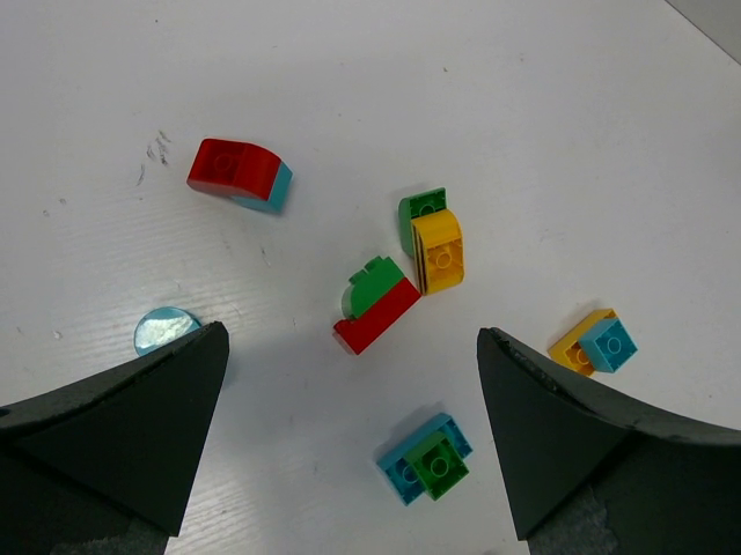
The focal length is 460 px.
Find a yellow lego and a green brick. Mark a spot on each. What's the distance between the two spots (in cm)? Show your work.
Yellow lego: at (438, 239), depth ≈ 32.4 cm
Green brick: at (435, 461), depth ≈ 31.3 cm
Gap in the image plane ≈ 15.5 cm
Depth gap = 32.4 − 31.3 = 1.1 cm
Straight-line distance = √(gap in the image plane² + depth gap²) = √(15.5² + 1.1²) = 15.5 cm
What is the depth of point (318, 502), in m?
0.32
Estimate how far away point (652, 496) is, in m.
0.06
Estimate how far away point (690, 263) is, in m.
0.44
